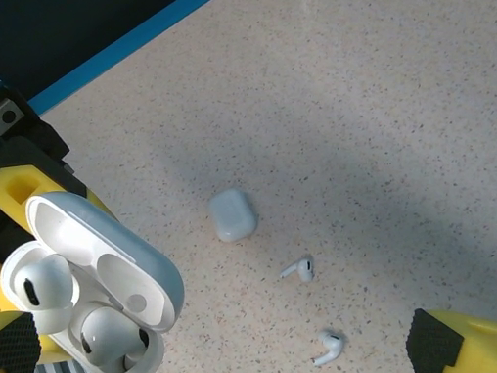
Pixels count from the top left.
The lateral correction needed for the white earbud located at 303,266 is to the right.
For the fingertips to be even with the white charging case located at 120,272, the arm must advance two centimetres.
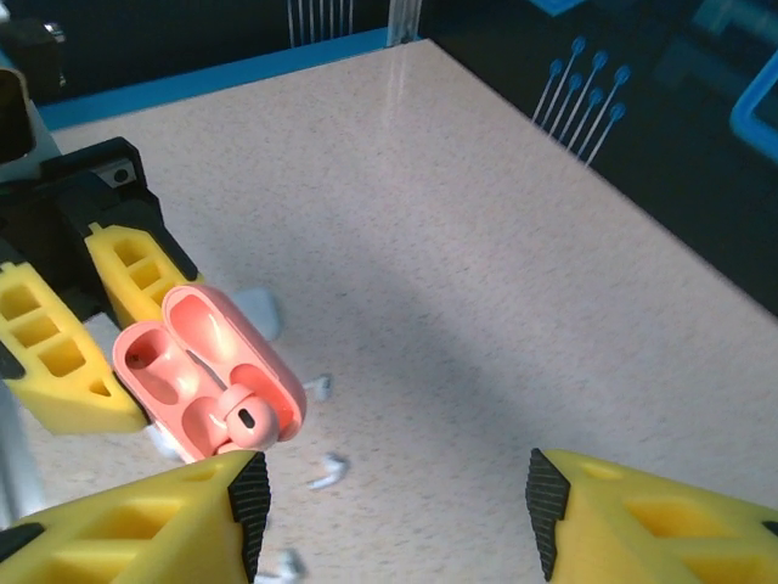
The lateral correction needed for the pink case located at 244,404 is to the left.
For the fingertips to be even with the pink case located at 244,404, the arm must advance four centimetres.
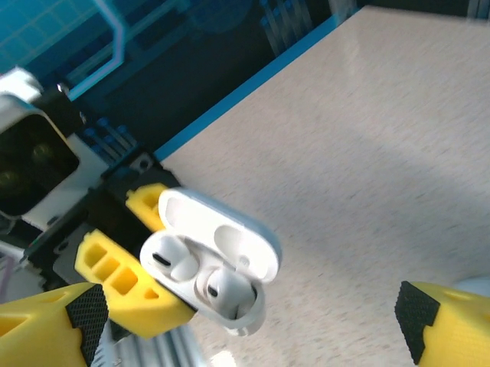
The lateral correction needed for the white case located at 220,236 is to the left.
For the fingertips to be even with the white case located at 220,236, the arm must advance three centimetres.
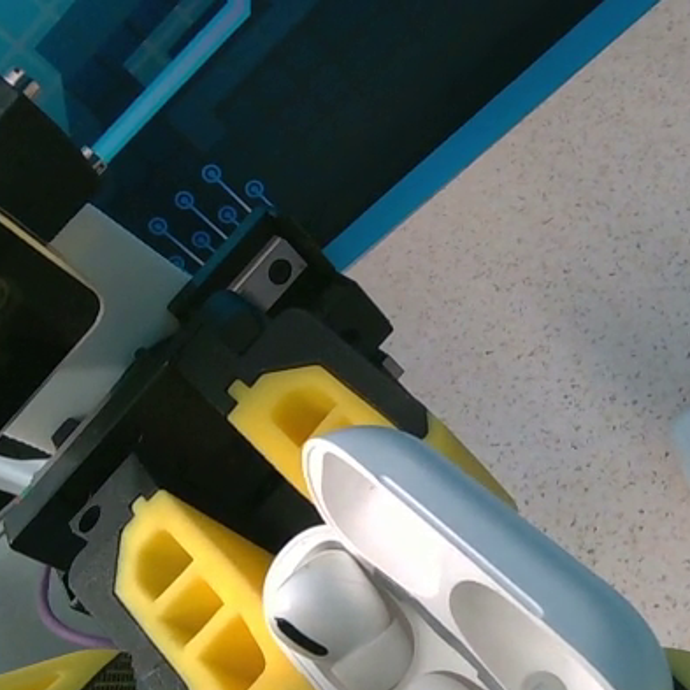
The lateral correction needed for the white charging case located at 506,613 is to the right.
